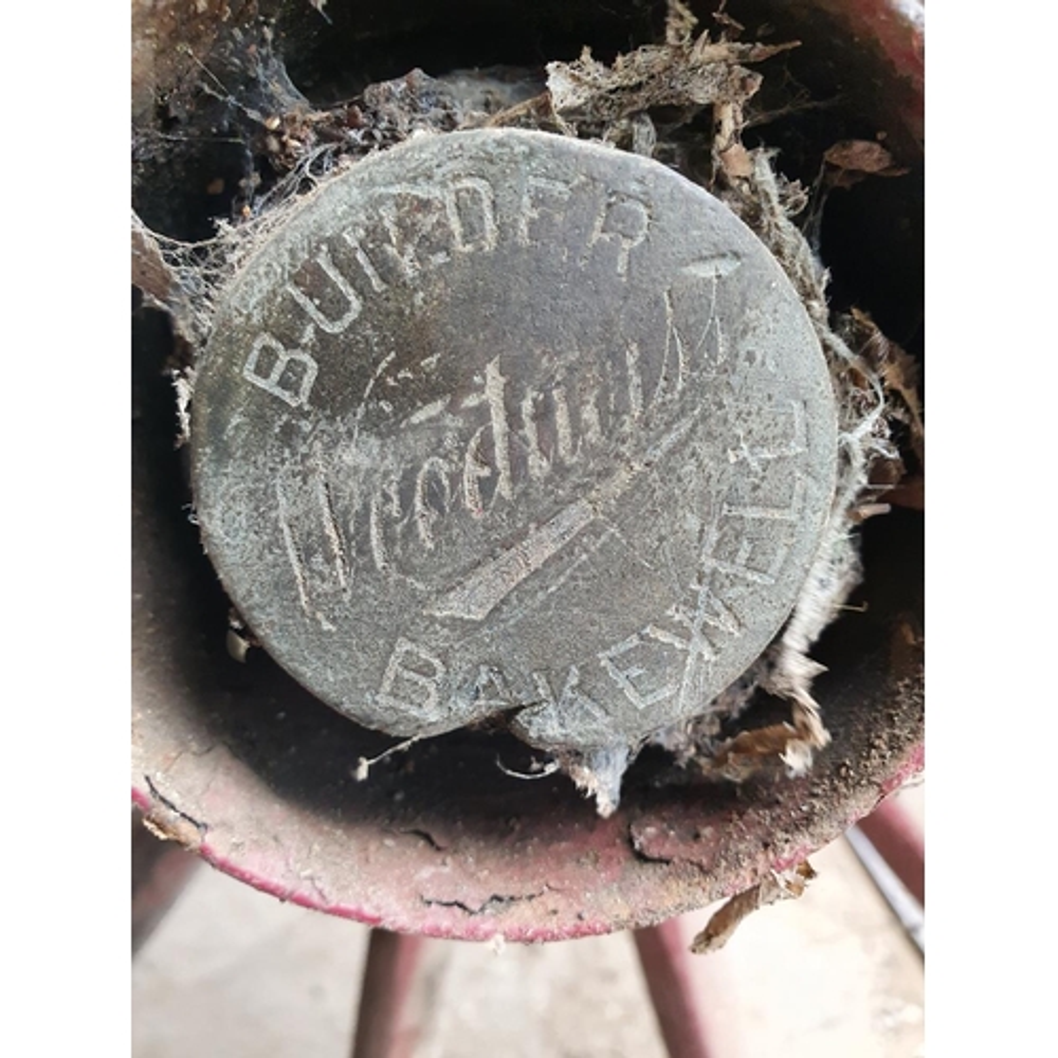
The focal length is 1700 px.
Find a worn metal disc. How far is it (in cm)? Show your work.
Position in the image: (511, 443)
Edges: (199, 386), (828, 494)
Apparent span = √((828 - 199)² + (494 - 386)²) = 638 px
Real span ≈ 8.4 cm
Distance = focal length × real span / apparent span = 1700 × 8.4 / 638 = 22.4 cm
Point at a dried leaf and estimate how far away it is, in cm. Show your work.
Position in the image: (750, 906)
Edges: (690, 949), (811, 866)
Apparent span = √((811 - 690)² + (949 - 866)²) = 147 px
Real span ≈ 2.1 cm
Distance = focal length × real span / apparent span = 1700 × 2.1 / 147 = 24.3 cm
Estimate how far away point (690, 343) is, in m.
0.22
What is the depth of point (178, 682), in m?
0.25
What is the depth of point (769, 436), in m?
0.23
